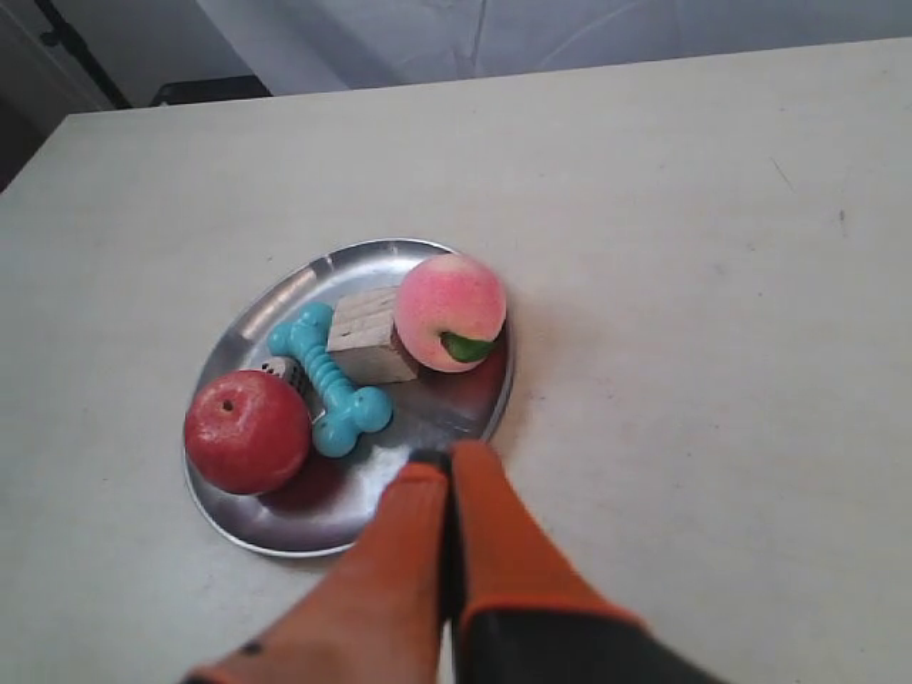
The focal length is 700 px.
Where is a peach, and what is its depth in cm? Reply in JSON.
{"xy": [451, 298], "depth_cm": 44.5}
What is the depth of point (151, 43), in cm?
127.0
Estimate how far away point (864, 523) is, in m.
0.361
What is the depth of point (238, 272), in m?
0.661
